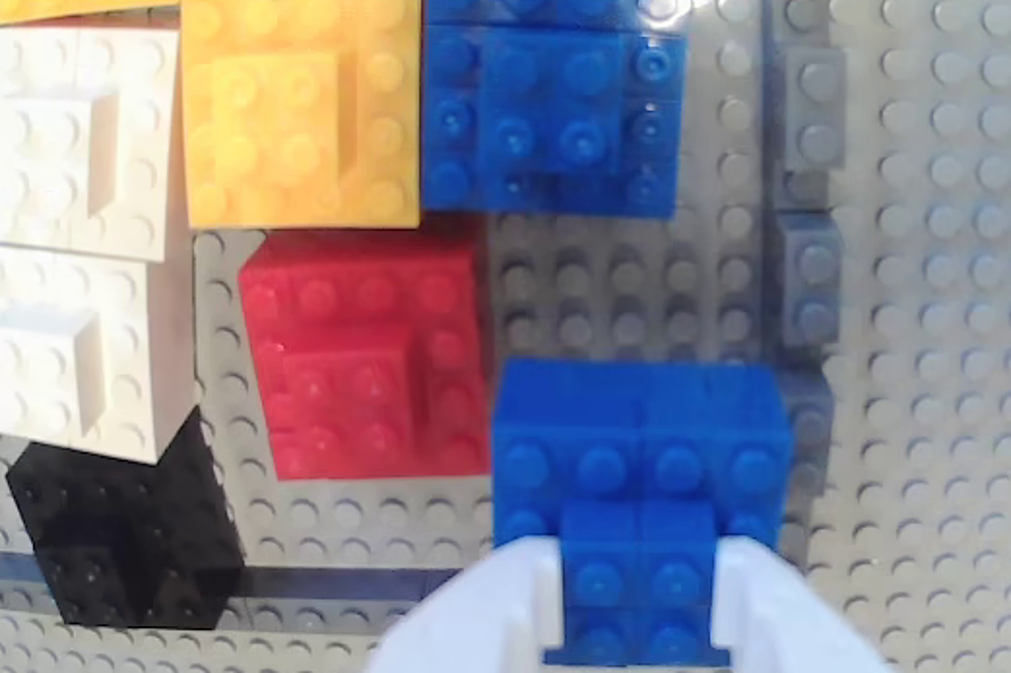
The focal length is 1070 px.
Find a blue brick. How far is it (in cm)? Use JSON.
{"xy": [631, 445], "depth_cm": 11.9}
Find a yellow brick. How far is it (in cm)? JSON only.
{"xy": [301, 99], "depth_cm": 11.2}
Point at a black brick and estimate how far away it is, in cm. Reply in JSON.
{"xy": [121, 511], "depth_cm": 14.7}
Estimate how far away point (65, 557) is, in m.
0.139
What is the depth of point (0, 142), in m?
0.115
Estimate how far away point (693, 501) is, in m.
0.121
